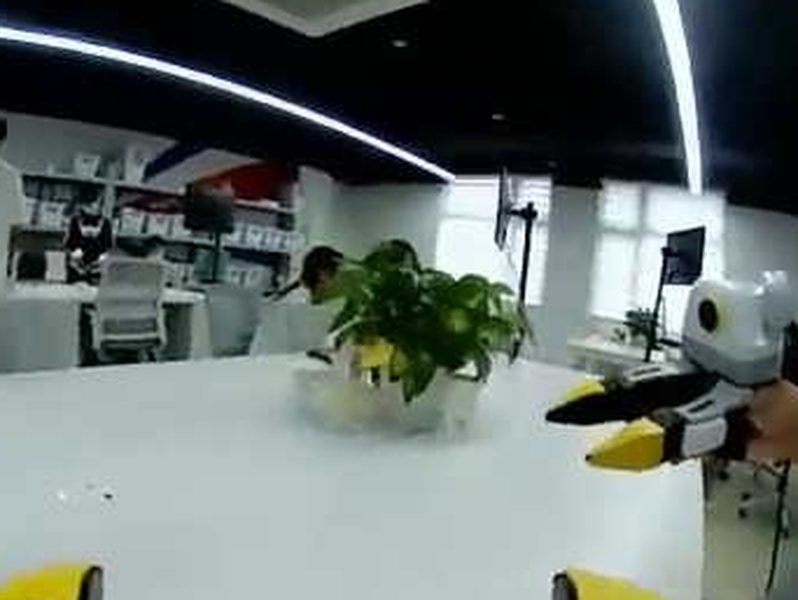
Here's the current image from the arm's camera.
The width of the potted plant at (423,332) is 33 centimeters.
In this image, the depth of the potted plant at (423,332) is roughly 83 centimeters.
